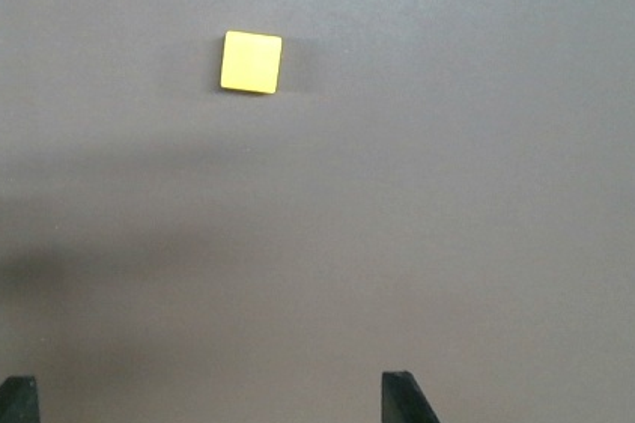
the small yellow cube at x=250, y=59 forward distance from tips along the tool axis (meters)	0.386
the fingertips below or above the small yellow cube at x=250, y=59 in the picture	below
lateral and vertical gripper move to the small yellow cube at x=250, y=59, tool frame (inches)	0.6 to the right / 4.6 up
